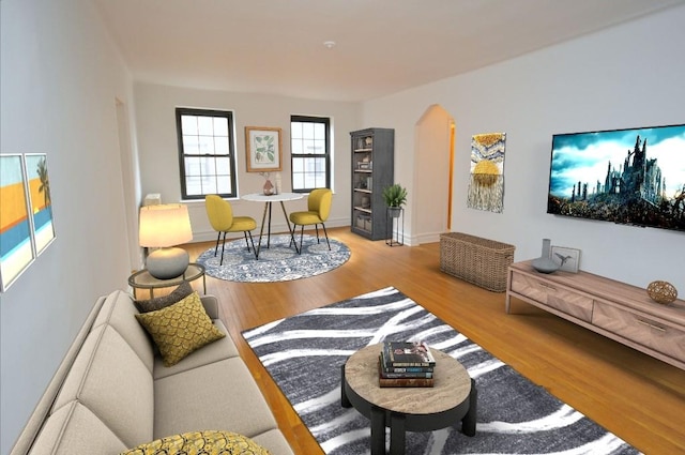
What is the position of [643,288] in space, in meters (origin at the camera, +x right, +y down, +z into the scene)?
(2.37, 0.48, 2.91)

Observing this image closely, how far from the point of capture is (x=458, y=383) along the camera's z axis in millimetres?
1784

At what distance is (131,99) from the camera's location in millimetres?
4875

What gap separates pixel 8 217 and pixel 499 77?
442 cm

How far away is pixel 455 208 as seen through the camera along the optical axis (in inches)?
195

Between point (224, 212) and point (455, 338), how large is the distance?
3.29m

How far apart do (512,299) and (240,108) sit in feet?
16.4

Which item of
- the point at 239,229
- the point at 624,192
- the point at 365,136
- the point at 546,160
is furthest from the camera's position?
the point at 365,136

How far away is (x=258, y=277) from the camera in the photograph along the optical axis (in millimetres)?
4328

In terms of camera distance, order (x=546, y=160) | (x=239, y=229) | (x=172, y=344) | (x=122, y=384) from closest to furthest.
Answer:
(x=122, y=384), (x=172, y=344), (x=546, y=160), (x=239, y=229)

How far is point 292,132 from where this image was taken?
682cm

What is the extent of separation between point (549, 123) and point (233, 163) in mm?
4771

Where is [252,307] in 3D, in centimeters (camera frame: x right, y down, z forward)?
(-86, 76, 351)

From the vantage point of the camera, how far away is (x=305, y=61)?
4062 millimetres

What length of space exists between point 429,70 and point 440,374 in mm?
3722

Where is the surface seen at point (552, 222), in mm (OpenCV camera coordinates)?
(2091, -53, 3672)

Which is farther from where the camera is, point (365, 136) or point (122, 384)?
point (365, 136)

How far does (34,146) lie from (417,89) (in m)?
4.98

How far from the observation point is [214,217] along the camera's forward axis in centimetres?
487

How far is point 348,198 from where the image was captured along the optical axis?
7484 millimetres

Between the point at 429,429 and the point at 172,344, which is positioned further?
the point at 172,344

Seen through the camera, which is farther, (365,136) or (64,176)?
(365,136)

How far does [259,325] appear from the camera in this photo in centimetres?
314
